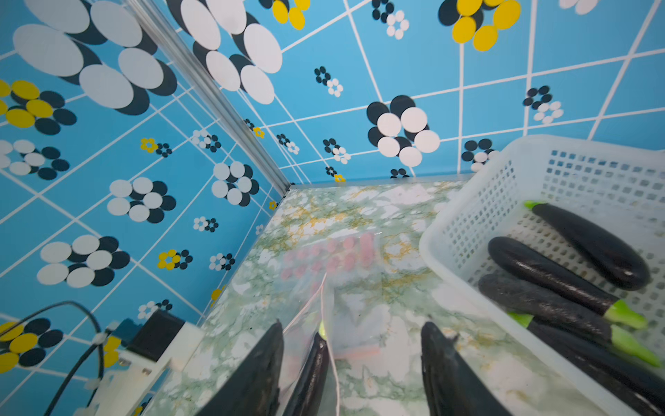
I'm wondering how far the spot at pixel column 596, row 239 is from the spot at pixel column 162, row 329. Give it in millimetres.
Answer: approx 483 mm
Measure how far the spot at pixel column 322, row 73 and the spot at pixel column 185, row 387 are from each other. Give it in millimetres.
Answer: Best guess: 655 mm.
Distance from the spot at pixel column 454, row 281 to the spot at pixel column 579, row 278? Give it in millimetres.
Answer: About 154 mm, straight-line.
distance camera the spot at pixel column 185, row 387
Give it in millimetres.
Answer: 457 mm from the camera.
